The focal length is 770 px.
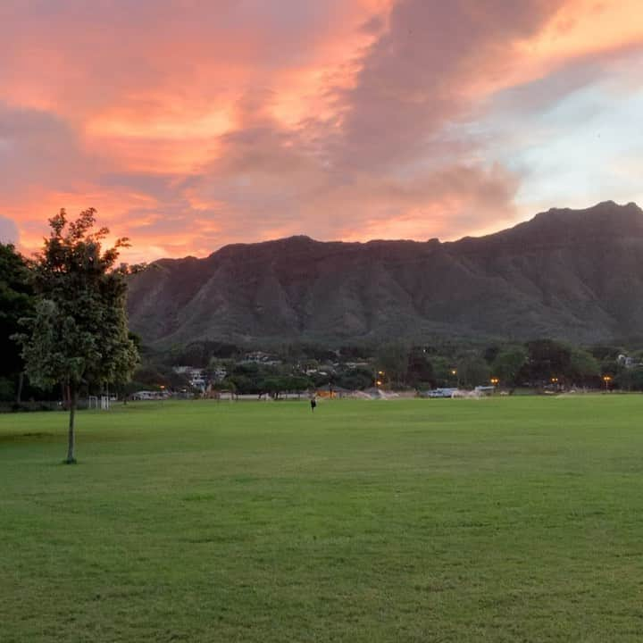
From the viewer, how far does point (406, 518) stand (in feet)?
39.5

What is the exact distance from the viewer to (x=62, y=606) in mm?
7988

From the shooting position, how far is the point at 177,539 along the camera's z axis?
10.9m

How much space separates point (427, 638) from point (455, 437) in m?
23.3

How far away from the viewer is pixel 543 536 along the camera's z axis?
35.2ft

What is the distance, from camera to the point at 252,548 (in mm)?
10266

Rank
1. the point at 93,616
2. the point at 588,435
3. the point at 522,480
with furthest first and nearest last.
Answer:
1. the point at 588,435
2. the point at 522,480
3. the point at 93,616

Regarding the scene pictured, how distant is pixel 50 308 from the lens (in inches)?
886

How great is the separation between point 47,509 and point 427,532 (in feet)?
22.7

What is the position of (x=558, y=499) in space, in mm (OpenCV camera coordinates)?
(4194, 3151, 13688)

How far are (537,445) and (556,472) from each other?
26.7 ft

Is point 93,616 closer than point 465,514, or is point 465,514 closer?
point 93,616

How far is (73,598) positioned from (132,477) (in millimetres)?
10278

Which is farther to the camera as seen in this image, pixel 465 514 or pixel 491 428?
pixel 491 428

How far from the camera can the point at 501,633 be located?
23.2 ft

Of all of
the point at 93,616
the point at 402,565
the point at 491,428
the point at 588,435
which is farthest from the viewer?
the point at 491,428

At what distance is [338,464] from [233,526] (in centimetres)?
876

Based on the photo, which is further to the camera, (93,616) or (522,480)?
(522,480)

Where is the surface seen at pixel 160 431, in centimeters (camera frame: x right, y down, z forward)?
(-809, 554, 3884)

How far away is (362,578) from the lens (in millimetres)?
8805

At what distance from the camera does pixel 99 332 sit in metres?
23.5

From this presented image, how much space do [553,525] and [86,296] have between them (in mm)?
16372

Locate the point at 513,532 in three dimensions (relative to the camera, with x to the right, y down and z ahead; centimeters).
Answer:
(273, 299, 1096)
